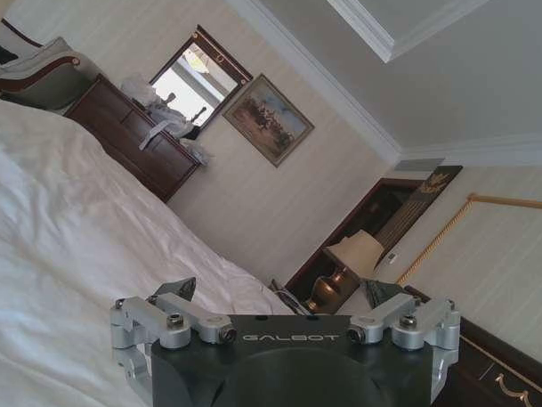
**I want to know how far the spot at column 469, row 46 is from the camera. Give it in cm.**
217.5 centimetres

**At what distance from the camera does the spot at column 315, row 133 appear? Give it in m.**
3.882 metres

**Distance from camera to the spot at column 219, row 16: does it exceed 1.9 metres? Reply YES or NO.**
YES

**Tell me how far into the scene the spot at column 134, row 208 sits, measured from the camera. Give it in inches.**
50.4 inches

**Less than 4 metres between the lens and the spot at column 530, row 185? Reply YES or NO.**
YES

